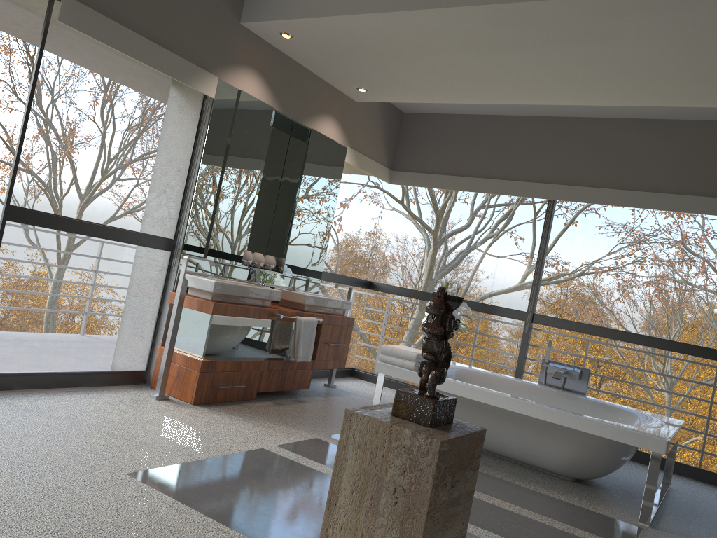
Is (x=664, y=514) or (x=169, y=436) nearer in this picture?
(x=169, y=436)

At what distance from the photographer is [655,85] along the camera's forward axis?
430cm

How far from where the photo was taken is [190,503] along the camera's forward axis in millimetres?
2587

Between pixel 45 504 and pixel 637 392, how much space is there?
5505 centimetres

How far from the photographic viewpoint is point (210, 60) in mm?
4510

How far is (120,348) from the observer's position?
25.3ft

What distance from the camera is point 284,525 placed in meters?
2.56

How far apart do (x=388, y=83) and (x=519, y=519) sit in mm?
3658

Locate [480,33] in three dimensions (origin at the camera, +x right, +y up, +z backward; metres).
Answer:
(0.80, 1.49, -4.05)

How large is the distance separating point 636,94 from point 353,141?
2.66 m

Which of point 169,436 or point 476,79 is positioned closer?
point 169,436

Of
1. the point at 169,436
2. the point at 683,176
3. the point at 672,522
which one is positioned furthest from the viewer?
the point at 683,176

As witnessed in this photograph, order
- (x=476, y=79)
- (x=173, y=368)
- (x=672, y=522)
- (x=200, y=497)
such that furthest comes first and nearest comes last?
(x=476, y=79)
(x=173, y=368)
(x=672, y=522)
(x=200, y=497)

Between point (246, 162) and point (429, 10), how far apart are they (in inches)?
73.7

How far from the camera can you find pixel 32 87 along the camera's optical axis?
354cm

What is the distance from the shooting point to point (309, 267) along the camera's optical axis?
584cm

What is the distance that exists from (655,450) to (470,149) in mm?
3713

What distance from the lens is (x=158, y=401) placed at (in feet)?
13.6

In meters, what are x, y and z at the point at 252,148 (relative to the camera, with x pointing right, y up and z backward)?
(-0.85, 0.92, -4.97)

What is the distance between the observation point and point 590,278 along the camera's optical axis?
7.37 meters

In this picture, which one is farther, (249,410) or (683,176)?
(683,176)

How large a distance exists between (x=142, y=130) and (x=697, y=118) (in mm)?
20386

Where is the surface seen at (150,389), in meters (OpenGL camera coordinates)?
(-1.49, -0.90, -4.44)
